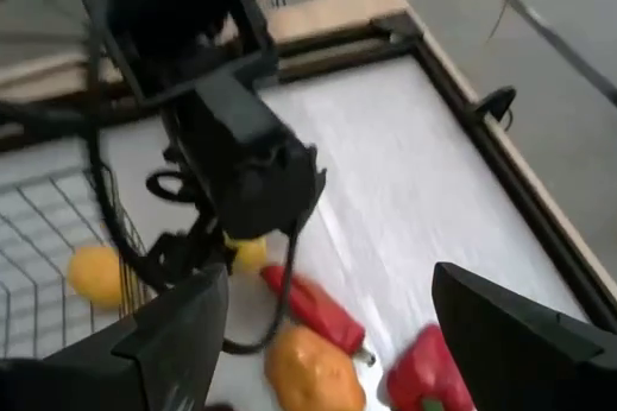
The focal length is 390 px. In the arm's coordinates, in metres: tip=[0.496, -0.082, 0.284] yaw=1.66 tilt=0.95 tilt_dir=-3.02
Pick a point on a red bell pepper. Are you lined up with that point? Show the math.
Red bell pepper: pixel (428, 392)
Spot straight below the gripper: (323, 402)
Gap right in the picture ≈ 0.081 m
Gap up in the picture ≈ 0.006 m
Picture right, in the arm's axes = (cos(yaw), sin(yaw)) = (cos(1.66), sin(1.66)) = (-0.089, 0.996)
Picture up, in the arm's axes = (-sin(yaw), cos(yaw)) = (-0.996, -0.089)
Move = gap right × picture right + gap up × picture up = 0.081 × (-0.089, 0.996) + 0.006 × (-0.996, -0.089) = (-0.013, 0.080) m
New position = tip + move = (0.496, -0.082) + (-0.013, 0.080) = (0.483, -0.002) m
Length of the move = √((-0.013)² + 0.080²) = 0.081 m
Lined up (within 0.02 m)? 0.081 ≥ 0.02, so no
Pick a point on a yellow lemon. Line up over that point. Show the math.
Yellow lemon: pixel (93, 265)
Spot straight below the gripper: (323, 402)
Gap right in the picture ≈ -0.219 m
Gap up in the picture ≈ 0.122 m
Picture right, in the arm's axes = (cos(yaw), sin(yaw)) = (cos(1.66), sin(1.66)) = (-0.089, 0.996)
Picture up, in the arm's axes = (-sin(yaw), cos(yaw)) = (-0.996, -0.089)
Move = gap right × picture right + gap up × picture up = -0.219 × (-0.089, 0.996) + 0.122 × (-0.996, -0.089) = (-0.102, -0.229) m
New position = tip + move = (0.496, -0.082) + (-0.102, -0.229) = (0.394, -0.311) m
Length of the move = √((-0.102)² + (-0.229)²) = 0.251 m
Already lined up (within 0.02 m)? 0.251 ≥ 0.02, so no
